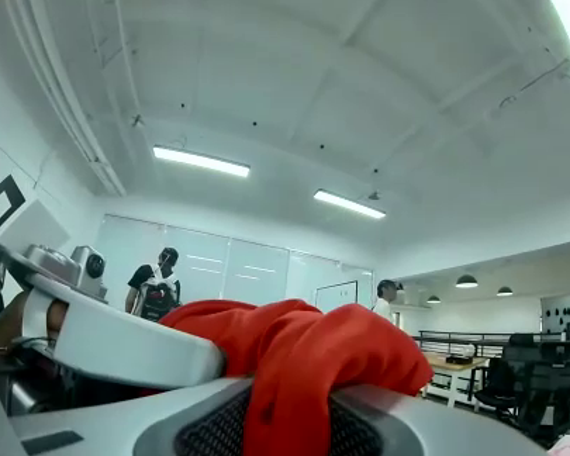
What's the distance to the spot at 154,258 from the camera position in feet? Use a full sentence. The distance from the camera to the spot at 154,258 is 10.3 ft.
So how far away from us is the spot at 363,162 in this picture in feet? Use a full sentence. Relative to the camera, the spot at 363,162 sits at a depth of 11.7 ft.
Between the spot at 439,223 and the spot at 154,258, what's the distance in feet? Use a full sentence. The direct distance between the spot at 439,223 and the spot at 154,258 works out to 16.7 ft.
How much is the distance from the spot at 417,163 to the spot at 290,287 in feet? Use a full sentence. The distance from the spot at 417,163 to the spot at 290,287 is 10.3 ft.
